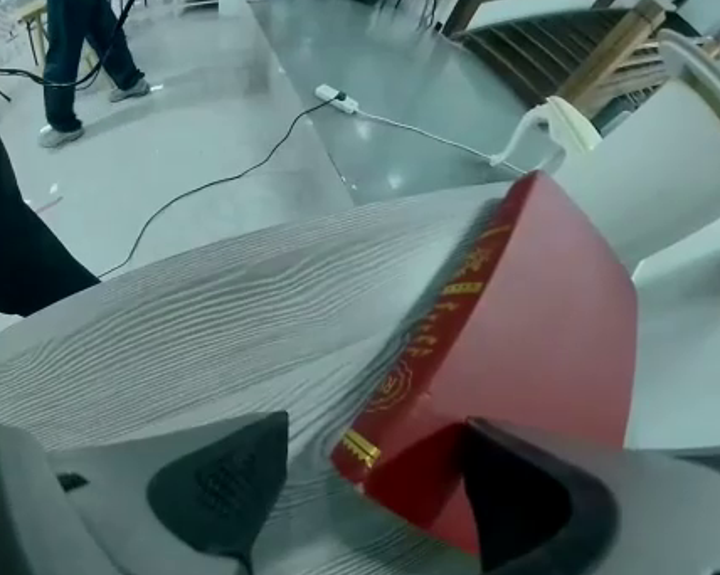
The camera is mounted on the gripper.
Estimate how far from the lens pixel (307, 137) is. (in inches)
Approx. 33.4 inches

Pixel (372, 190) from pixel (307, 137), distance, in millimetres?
Approx. 360 millimetres

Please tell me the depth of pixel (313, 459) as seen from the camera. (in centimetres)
Approx. 12.1 centimetres

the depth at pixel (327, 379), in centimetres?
Approx. 13.7 centimetres

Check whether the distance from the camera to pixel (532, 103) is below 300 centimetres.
Yes

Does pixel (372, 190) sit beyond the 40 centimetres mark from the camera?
Yes

